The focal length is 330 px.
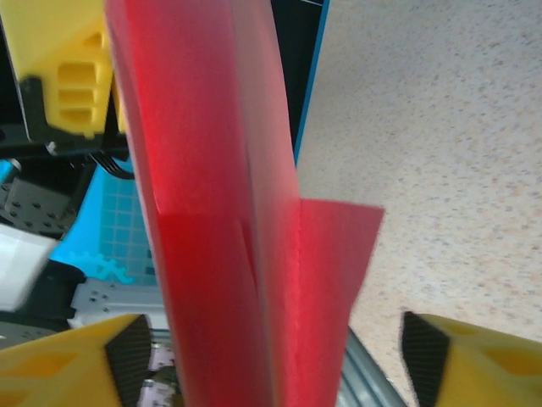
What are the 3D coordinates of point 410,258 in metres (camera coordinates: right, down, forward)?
(0.135, 0.050, 0.323)

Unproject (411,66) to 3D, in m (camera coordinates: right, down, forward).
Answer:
(0.153, -0.155, 0.363)

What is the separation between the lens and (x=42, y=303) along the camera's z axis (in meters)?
0.40

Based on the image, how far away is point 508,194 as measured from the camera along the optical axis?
0.23m

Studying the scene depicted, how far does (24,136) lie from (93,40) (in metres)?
0.09

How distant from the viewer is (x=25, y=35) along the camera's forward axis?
8.9cm

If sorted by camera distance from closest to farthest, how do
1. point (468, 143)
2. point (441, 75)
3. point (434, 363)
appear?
point (434, 363), point (468, 143), point (441, 75)

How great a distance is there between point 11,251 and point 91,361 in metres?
0.31

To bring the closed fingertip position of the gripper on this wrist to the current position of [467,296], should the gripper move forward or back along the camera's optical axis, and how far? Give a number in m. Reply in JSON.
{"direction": "forward", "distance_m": 0.159}

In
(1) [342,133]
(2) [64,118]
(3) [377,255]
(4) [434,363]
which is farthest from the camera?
(1) [342,133]

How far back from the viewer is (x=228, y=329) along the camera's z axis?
0.264 feet

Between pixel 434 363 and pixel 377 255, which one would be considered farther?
pixel 377 255

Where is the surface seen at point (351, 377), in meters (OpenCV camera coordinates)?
(0.096, 0.205, 0.396)

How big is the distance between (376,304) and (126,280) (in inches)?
20.55

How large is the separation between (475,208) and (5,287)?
0.46 m

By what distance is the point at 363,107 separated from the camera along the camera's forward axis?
1.505 feet

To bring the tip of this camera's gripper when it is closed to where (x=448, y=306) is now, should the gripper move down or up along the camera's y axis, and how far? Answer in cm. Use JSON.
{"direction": "down", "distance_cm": 4.7}

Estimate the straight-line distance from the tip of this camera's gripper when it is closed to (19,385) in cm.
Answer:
5.8

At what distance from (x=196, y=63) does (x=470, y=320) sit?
10.62 inches

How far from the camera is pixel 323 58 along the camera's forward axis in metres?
0.65

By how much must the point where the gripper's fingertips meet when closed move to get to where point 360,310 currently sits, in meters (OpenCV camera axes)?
(0.105, 0.091, 0.307)

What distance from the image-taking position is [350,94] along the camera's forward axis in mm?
508

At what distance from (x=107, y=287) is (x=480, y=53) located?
48.6cm

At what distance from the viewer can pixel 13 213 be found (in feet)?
0.82

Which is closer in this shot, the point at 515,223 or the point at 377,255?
the point at 515,223

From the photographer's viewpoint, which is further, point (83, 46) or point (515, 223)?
point (515, 223)

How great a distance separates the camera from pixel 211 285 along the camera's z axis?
0.08 meters
